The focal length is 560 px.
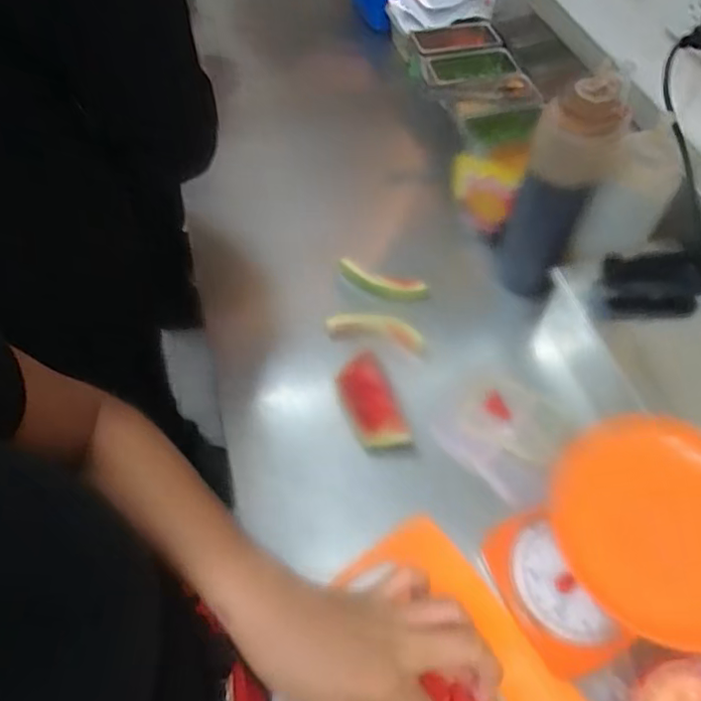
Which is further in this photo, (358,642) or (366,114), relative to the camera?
(366,114)

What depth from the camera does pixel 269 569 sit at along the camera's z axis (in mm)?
330

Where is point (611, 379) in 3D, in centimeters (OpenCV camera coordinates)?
(29.9, 3.4, 64.4)

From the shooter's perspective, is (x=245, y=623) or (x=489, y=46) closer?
(x=245, y=623)

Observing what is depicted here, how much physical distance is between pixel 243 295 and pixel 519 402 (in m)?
0.388

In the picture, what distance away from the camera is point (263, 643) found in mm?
306

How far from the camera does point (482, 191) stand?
0.720 m

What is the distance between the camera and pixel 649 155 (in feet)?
1.913

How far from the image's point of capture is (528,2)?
88.8 cm

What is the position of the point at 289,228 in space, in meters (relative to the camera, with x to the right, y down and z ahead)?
(-0.089, -0.176, 0.815)

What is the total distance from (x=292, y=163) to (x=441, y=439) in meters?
0.510

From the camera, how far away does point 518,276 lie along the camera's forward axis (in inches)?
27.05

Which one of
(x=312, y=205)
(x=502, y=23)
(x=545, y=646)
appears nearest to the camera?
(x=545, y=646)

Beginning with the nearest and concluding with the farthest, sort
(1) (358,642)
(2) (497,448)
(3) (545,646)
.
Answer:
1. (1) (358,642)
2. (3) (545,646)
3. (2) (497,448)

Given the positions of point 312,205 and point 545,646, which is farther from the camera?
point 312,205

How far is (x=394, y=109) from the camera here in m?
0.900

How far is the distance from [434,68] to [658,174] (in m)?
0.444

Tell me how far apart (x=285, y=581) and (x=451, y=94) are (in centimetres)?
76.0

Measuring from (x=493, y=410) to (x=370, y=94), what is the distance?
61.1 cm

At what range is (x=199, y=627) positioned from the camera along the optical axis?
1.260ft

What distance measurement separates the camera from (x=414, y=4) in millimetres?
976

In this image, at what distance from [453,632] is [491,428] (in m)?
0.323

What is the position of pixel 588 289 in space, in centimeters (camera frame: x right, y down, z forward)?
(27.6, -7.1, 65.2)
